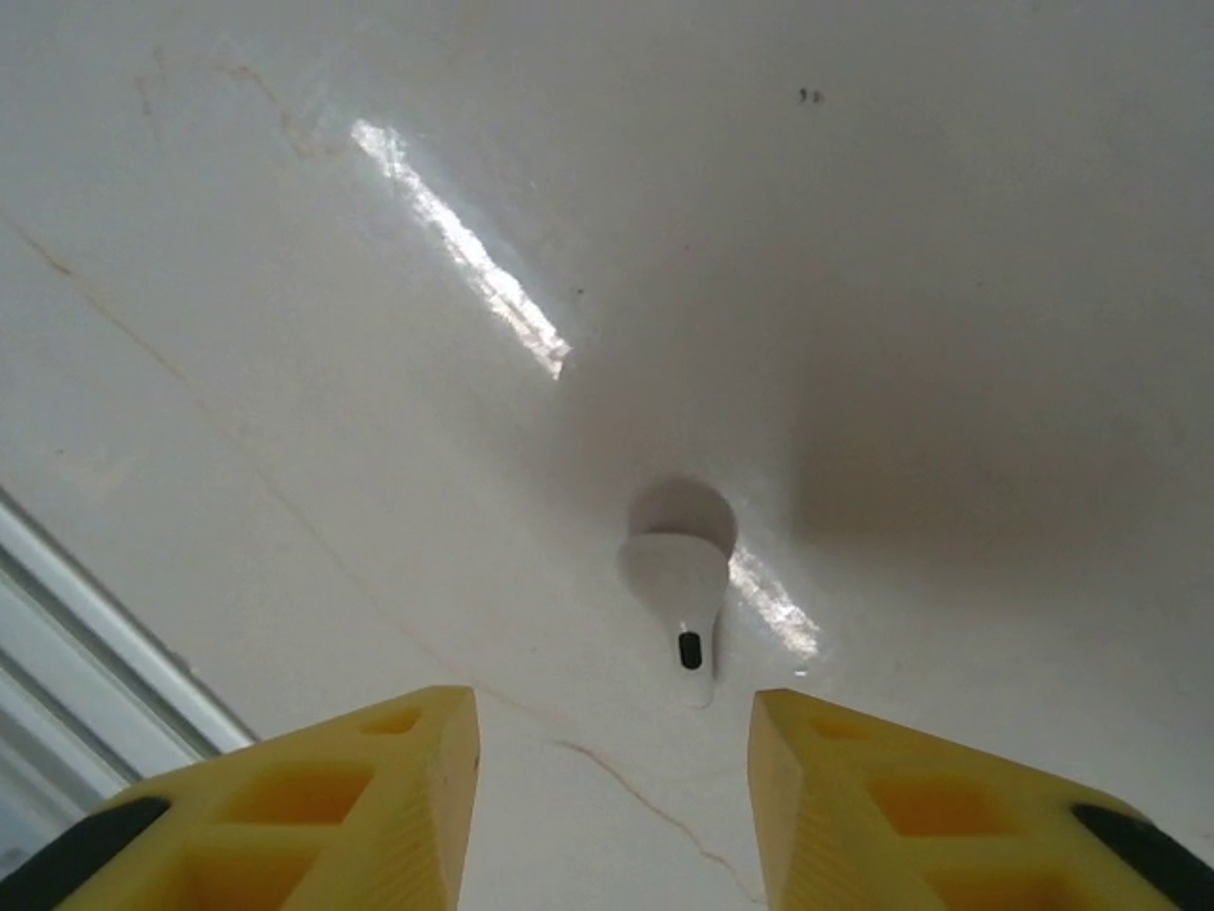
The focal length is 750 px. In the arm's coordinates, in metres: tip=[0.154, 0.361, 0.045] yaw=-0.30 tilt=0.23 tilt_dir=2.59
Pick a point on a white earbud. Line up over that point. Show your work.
White earbud: at (676, 574)
Going straight down, the gripper lands at: (652, 599)
Error right in the image ≈ 0.004 m
Error up in the image ≈ 0.005 m
Image right, in the arm's axes = (cos(yaw), sin(yaw)) = (cos(-0.30), sin(-0.30)) = (0.955, -0.296)
Image up, in the arm's axes = (-sin(yaw), cos(yaw)) = (0.296, 0.955)
Move = error right × image right + error up × image up = 0.004 × (0.955, -0.296) + 0.005 × (0.296, 0.955) = (0.005, 0.004) m
Goal = tip + move = (0.154, 0.361) + (0.005, 0.004) = (0.159, 0.365) m
Length of the move = √(0.005² + 0.004²) = 0.006 m
Lined up to begin with (within 0.02 m)? 0.006 < 0.02, so yes
